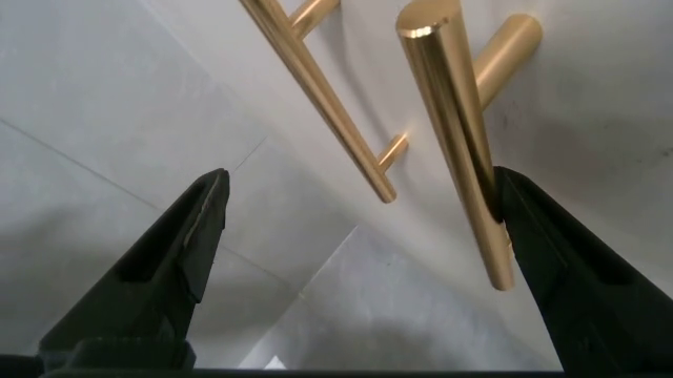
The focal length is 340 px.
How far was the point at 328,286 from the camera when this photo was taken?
2.711 ft

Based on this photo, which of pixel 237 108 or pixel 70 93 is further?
pixel 237 108

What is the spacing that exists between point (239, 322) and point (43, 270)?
15.16 inches

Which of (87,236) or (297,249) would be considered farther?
(297,249)

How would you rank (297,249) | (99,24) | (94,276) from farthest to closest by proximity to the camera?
(297,249) → (94,276) → (99,24)

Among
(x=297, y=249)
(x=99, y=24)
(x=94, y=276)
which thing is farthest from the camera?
(x=297, y=249)

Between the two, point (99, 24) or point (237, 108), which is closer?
point (99, 24)

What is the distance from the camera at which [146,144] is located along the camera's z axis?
1.575 ft

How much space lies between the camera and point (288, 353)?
2.639ft

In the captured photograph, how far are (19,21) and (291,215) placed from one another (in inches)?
18.82

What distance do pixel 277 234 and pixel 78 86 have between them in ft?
1.34

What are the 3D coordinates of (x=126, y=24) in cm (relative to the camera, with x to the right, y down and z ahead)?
(-24.8, -19.4, 40.3)

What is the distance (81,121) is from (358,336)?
629 mm

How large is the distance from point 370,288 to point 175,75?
0.57 metres

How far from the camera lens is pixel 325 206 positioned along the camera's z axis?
0.74m

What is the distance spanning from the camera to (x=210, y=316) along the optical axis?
27.63 inches

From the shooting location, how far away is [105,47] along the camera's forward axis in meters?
0.40

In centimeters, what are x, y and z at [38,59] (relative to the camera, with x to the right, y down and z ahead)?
(-32.9, -14.3, 37.6)

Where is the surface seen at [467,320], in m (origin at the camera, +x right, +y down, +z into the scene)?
(0.248, 0.251, 0.651)

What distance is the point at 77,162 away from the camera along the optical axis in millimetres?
441

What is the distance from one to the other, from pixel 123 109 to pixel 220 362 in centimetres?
61.8

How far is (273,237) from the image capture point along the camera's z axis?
2.293ft

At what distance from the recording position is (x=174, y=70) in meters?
0.46
